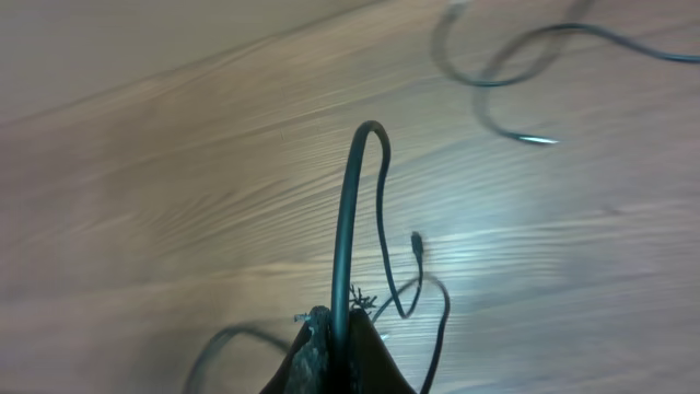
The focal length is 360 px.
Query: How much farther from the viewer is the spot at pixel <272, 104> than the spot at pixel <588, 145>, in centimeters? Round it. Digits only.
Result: 15
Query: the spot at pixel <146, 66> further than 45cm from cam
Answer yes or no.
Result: yes
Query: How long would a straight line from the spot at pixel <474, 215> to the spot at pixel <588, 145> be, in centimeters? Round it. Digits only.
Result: 15
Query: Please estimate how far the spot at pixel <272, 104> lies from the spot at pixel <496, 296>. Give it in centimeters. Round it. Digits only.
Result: 42
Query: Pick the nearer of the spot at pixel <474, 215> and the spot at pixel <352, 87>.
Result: spot at pixel <474, 215>
